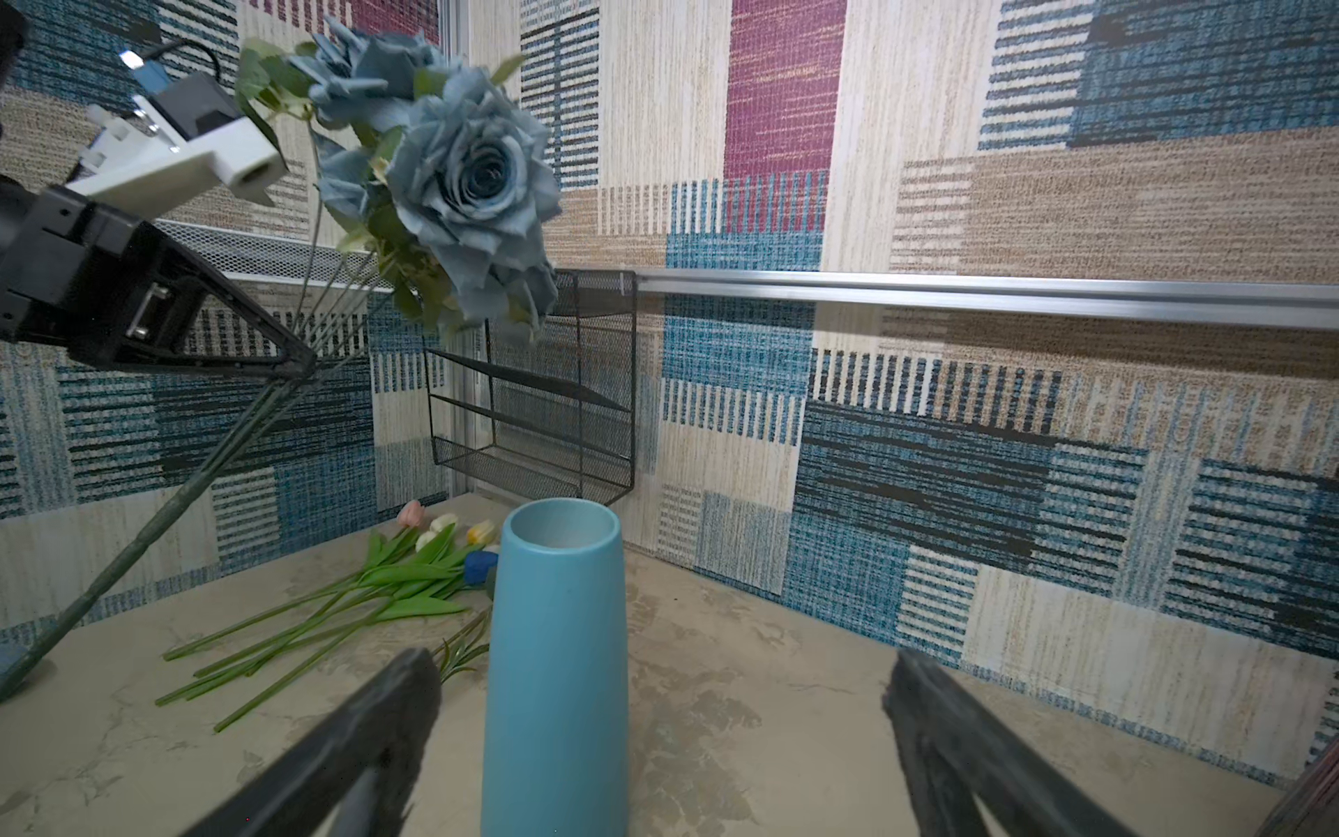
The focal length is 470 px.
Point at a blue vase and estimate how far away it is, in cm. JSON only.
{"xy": [555, 727], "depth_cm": 26.7}
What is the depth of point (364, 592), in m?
0.534
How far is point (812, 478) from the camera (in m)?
0.610
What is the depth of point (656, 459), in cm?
72.6
